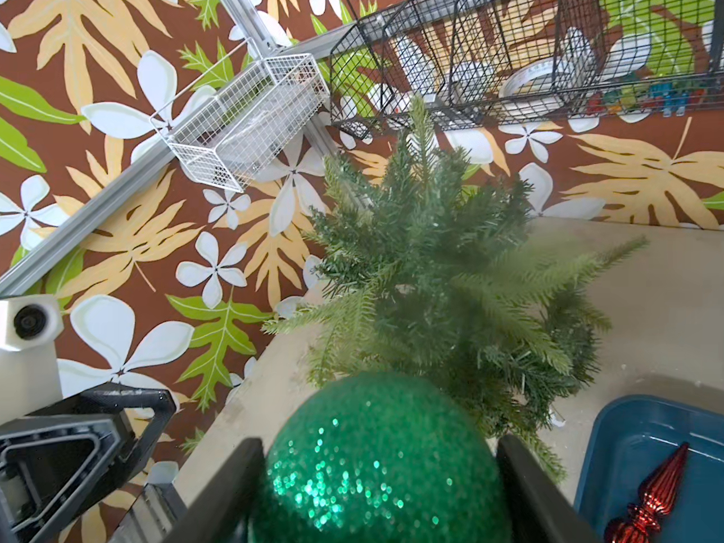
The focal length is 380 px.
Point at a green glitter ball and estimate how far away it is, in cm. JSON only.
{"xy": [378, 502], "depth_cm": 6.8}
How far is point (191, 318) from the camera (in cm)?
75.2
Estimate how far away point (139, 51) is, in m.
0.639
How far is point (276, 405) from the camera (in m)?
0.705
